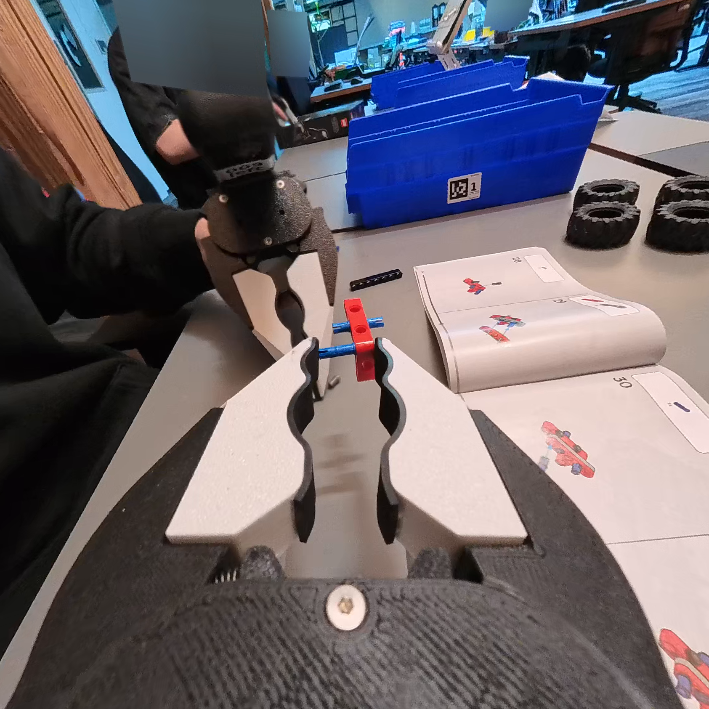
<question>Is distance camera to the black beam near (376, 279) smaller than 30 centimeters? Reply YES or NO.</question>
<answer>NO</answer>
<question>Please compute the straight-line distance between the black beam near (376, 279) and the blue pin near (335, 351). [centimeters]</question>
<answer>Around 22.3 centimeters</answer>
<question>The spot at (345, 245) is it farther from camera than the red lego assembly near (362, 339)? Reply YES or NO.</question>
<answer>YES</answer>
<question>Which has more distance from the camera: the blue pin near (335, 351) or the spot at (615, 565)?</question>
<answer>The blue pin near (335, 351)</answer>
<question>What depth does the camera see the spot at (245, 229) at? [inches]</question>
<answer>Around 9.3 inches</answer>
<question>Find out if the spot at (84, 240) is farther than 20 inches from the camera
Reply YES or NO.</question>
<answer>NO</answer>
